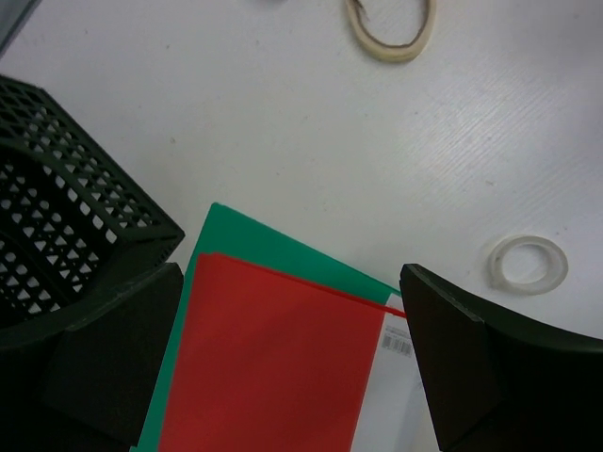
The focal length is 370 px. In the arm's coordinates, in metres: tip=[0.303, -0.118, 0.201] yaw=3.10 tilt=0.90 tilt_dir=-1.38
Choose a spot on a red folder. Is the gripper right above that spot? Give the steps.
Red folder: pixel (277, 350)
Spot straight below the gripper: (359, 243)
Offset right in the image ≈ -0.078 m
Offset up in the image ≈ -0.102 m
Image right, in the arm's axes = (cos(yaw), sin(yaw)) = (cos(3.10), sin(3.10)) = (-0.999, 0.042)
Image up, in the arm's axes = (-sin(yaw), cos(yaw)) = (-0.042, -0.999)
Move = offset right · image right + offset up · image up = -0.078 · (-0.999, 0.042) + (-0.102) · (-0.042, -0.999) = (0.082, 0.099) m
Target = tip + move = (0.303, -0.118) + (0.082, 0.099) = (0.385, -0.019) m
Length of the move = √(0.082² + 0.099²) = 0.129 m
Lined up (within 0.02 m)? 0.129 ≥ 0.02, so no
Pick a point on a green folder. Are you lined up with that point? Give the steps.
Green folder: pixel (229, 233)
Spot straight below the gripper: (359, 243)
Offset right in the image ≈ -0.134 m
Offset up in the image ≈ 0.010 m
Image right, in the arm's axes = (cos(yaw), sin(yaw)) = (cos(3.10), sin(3.10)) = (-0.999, 0.042)
Image up, in the arm's axes = (-sin(yaw), cos(yaw)) = (-0.042, -0.999)
Move = offset right · image right + offset up · image up = -0.134 · (-0.999, 0.042) + 0.010 · (-0.042, -0.999) = (0.133, -0.016) m
Target = tip + move = (0.303, -0.118) + (0.133, -0.016) = (0.436, -0.134) m
Length of the move = √(0.133² + (-0.016)²) = 0.134 m
Lined up (within 0.02 m)? 0.134 ≥ 0.02, so no
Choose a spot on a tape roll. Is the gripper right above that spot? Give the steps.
Tape roll: pixel (558, 267)
Spot straight below the gripper: (359, 243)
Offset right in the image ≈ 0.160 m
Offset up in the image ≈ -0.018 m
Image right, in the arm's axes = (cos(yaw), sin(yaw)) = (cos(3.10), sin(3.10)) = (-0.999, 0.042)
Image up, in the arm's axes = (-sin(yaw), cos(yaw)) = (-0.042, -0.999)
Move = offset right · image right + offset up · image up = 0.160 · (-0.999, 0.042) + (-0.018) · (-0.042, -0.999) = (-0.159, 0.025) m
Target = tip + move = (0.303, -0.118) + (-0.159, 0.025) = (0.144, -0.093) m
Length of the move = √((-0.159)² + 0.025²) = 0.161 m
Lined up (within 0.02 m)? 0.161 ≥ 0.02, so no
